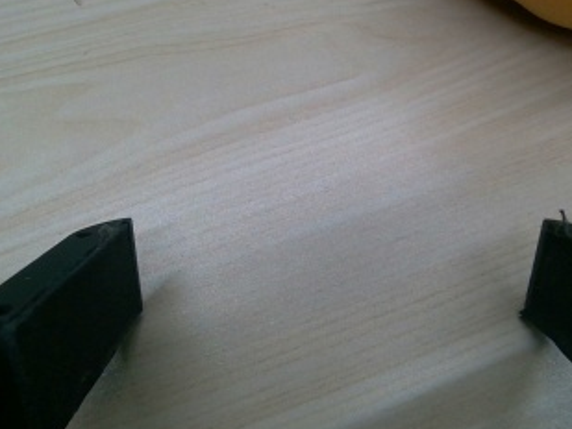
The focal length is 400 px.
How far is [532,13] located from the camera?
14.3cm

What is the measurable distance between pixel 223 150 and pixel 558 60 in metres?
0.12

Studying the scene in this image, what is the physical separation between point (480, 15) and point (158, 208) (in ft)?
0.43

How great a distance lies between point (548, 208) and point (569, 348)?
4.5cm

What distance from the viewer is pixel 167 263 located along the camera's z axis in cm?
10.6

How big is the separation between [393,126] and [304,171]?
32mm

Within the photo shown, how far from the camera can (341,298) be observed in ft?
0.33

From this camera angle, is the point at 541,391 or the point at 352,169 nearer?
the point at 541,391

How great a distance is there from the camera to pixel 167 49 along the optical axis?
14.2 centimetres

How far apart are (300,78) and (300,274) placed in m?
0.07

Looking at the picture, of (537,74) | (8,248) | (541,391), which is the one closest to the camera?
(541,391)

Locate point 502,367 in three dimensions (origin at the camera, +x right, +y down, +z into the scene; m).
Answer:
(0.050, 0.035, 0.090)

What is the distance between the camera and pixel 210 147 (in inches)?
4.79

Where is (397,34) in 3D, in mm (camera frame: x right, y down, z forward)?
(39, -64, 141)

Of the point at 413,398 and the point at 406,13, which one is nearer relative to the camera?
the point at 413,398

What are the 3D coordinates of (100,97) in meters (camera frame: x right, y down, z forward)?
(-0.061, -0.039, 0.133)

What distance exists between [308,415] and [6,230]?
0.09 meters

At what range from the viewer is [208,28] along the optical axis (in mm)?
146

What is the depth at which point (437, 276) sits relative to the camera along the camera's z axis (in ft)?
0.33

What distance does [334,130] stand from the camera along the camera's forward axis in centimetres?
12.3

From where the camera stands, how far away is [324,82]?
13.2 cm

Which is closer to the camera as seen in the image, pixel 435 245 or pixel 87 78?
pixel 435 245

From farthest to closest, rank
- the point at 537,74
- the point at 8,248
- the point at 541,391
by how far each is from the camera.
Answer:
the point at 537,74, the point at 8,248, the point at 541,391
